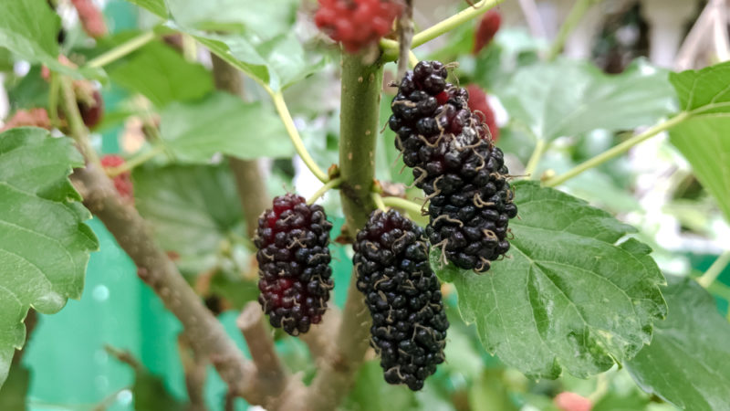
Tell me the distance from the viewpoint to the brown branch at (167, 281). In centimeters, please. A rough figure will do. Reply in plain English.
The camera is separated from the brown branch at (167, 281) by 17 cm.
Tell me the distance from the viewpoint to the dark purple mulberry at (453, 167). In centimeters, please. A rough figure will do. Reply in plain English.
The camera is separated from the dark purple mulberry at (453, 167) by 11 cm.
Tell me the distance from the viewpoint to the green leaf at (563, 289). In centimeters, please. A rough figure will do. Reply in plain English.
The camera is separated from the green leaf at (563, 289) by 12 cm.
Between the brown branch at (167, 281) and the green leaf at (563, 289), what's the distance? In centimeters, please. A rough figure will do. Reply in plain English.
The 3D distance between the brown branch at (167, 281) and the green leaf at (563, 289) comes to 9 cm.
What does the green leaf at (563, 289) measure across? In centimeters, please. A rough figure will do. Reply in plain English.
The green leaf at (563, 289) is approximately 3 cm in width.
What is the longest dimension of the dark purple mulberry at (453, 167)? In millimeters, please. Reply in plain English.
Based on the photo, the length of the dark purple mulberry at (453, 167) is estimated at 28 mm.
